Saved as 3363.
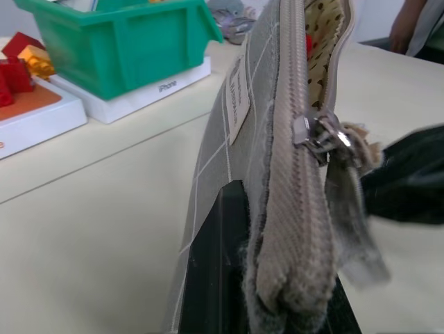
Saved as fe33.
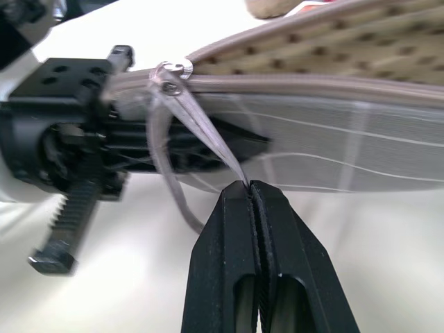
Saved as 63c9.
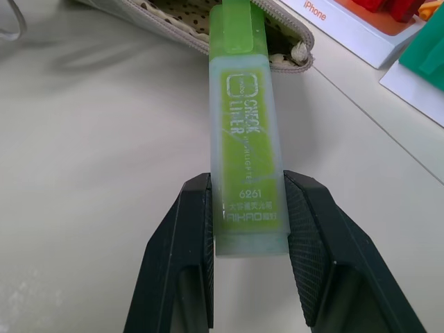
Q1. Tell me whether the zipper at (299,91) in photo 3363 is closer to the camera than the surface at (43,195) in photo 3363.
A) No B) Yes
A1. B

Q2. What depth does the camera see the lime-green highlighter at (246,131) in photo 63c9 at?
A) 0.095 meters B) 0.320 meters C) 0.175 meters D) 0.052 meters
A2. A

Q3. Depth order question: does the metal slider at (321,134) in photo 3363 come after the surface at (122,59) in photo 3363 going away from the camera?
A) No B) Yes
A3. A

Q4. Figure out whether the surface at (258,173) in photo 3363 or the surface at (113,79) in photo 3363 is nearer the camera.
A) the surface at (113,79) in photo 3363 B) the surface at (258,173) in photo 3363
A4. B

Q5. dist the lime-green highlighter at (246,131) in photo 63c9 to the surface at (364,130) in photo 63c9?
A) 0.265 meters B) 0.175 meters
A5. B

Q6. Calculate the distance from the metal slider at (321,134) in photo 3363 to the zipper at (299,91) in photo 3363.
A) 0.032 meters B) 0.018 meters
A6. B

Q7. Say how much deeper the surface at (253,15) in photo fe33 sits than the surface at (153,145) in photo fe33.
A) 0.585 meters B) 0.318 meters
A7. B

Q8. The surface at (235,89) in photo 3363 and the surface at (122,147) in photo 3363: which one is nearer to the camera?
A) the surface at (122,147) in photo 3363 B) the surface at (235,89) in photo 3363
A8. B

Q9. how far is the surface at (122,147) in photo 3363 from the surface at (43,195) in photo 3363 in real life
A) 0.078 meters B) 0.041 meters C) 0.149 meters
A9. A

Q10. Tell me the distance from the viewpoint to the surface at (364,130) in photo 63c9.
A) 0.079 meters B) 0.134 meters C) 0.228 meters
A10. C

